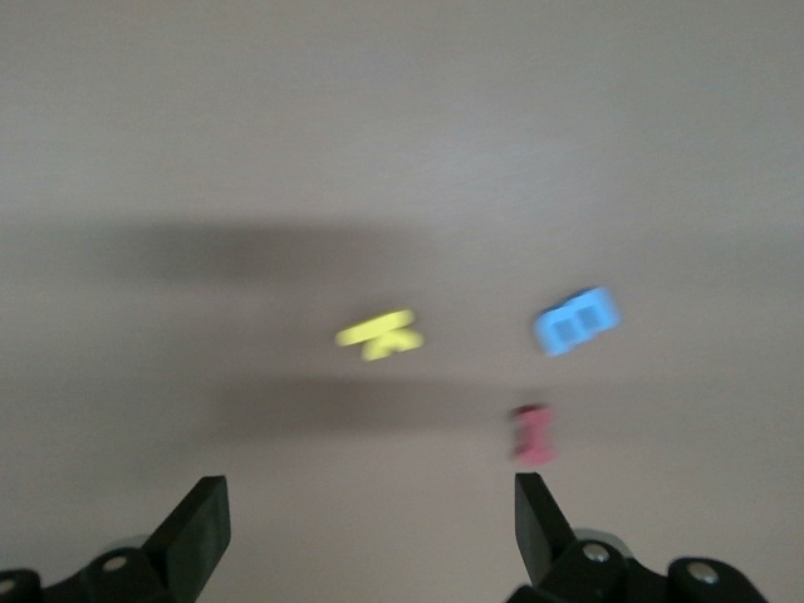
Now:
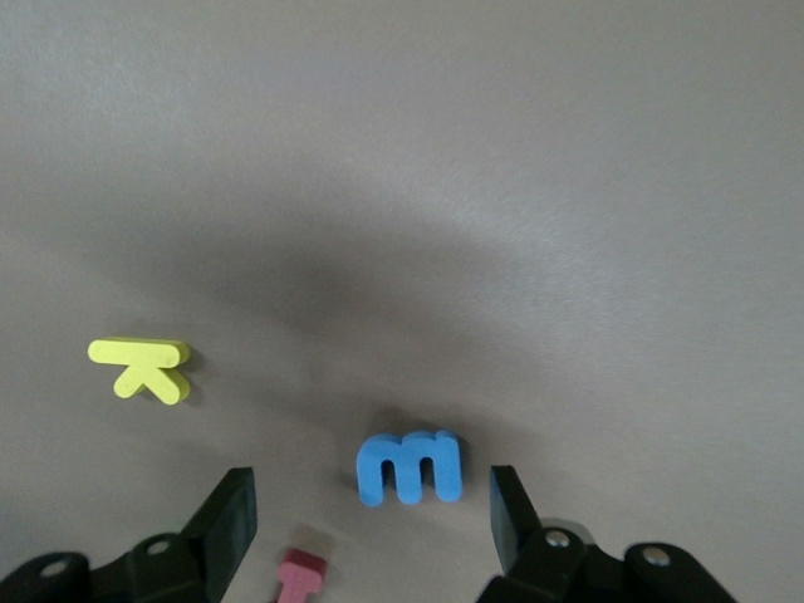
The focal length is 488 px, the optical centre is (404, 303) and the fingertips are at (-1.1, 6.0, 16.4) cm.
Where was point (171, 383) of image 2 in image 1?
[414, 333]
